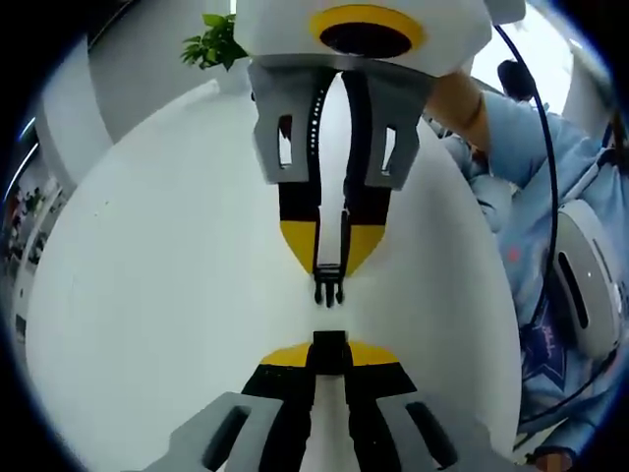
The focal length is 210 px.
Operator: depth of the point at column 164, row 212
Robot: From the lens, the point at column 164, row 212 is about 187 millimeters away.
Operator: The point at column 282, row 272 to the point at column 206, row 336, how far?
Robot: The estimated distance from the point at column 206, row 336 to the point at column 282, row 272 is 74 millimeters.
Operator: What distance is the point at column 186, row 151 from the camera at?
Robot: The depth of the point at column 186, row 151 is 268 millimeters.
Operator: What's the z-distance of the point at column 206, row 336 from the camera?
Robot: The photo places the point at column 206, row 336 at a depth of 120 millimeters.
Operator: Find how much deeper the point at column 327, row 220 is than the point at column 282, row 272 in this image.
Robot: Behind the point at column 282, row 272, at a greater camera distance, sits the point at column 327, row 220, by 27 millimeters.
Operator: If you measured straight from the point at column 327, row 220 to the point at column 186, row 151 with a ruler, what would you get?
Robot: The vector from the point at column 327, row 220 to the point at column 186, row 151 has a length of 290 millimeters.
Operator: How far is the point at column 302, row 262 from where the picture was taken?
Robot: The distance from the camera to the point at column 302, row 262 comes out to 128 millimeters.
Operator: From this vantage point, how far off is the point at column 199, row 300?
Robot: The camera is separated from the point at column 199, row 300 by 134 millimeters.
